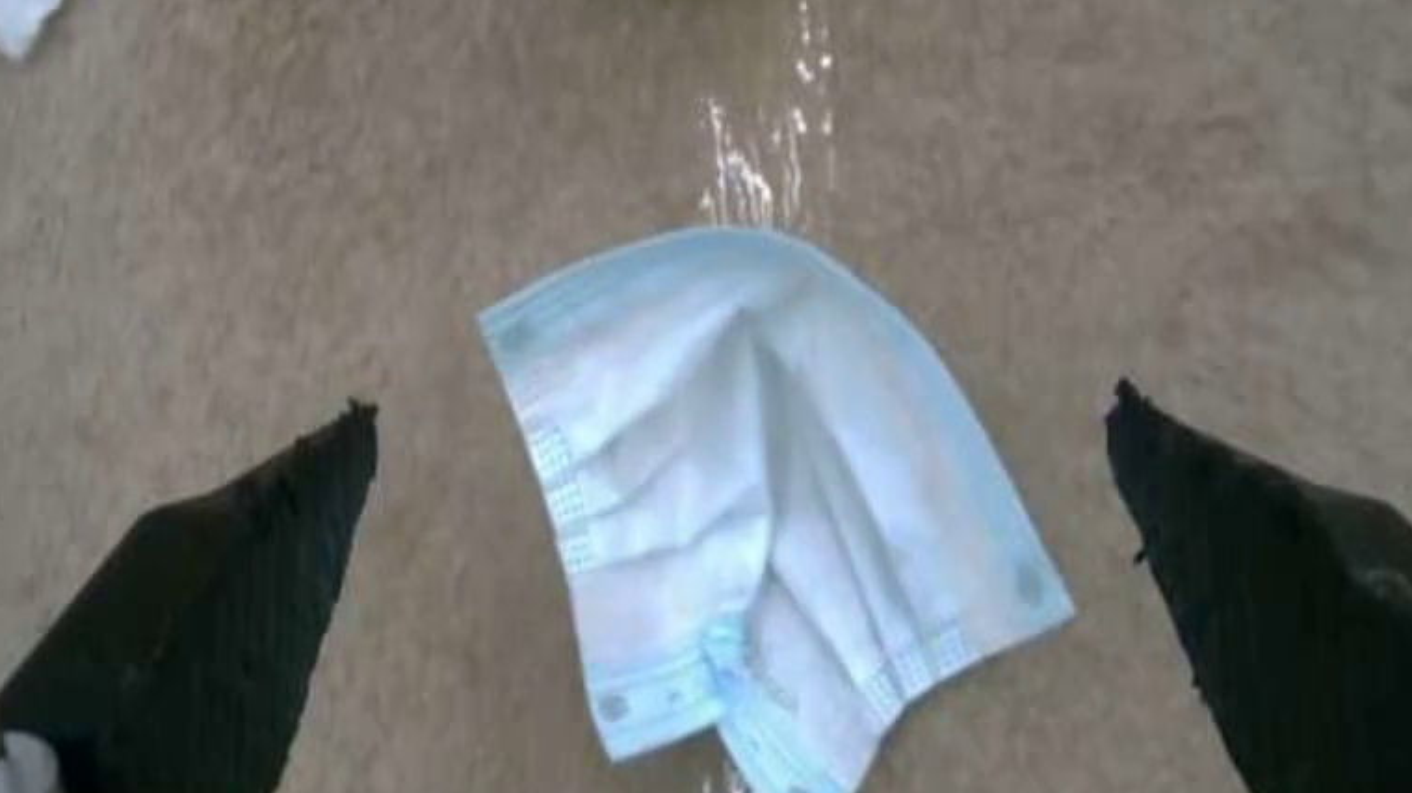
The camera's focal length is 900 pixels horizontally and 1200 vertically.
Could you tell me the width of the pale blue pleated face mask at [764, 519]?
Answer: 0.102 m
